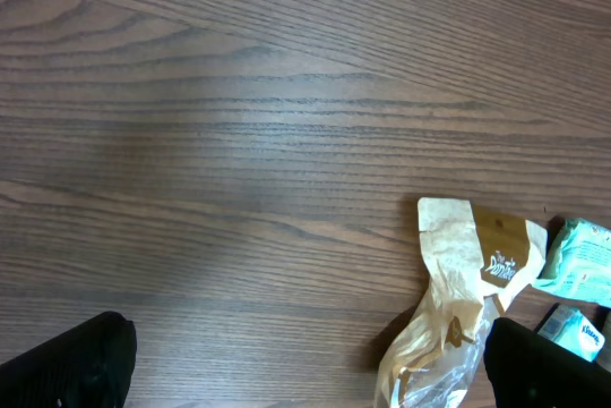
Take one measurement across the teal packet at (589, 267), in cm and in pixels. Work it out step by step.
Real span ≈ 7.2 cm
Opposite edges: (580, 299), (602, 228)
Span in the image = sqrt((602 - 580)^2 + (299 - 228)^2) = 74 px
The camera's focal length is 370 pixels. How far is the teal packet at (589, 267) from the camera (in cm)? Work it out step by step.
Depth = focal length * real span / span in the image = 370 * 7.2 / 74 = 36.0 cm
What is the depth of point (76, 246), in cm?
25.4
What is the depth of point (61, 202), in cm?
24.6
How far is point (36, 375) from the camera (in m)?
0.065
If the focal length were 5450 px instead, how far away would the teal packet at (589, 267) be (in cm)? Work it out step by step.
Depth = focal length * real span / span in the image = 5450 * 7.2 / 74 = 530.3 cm
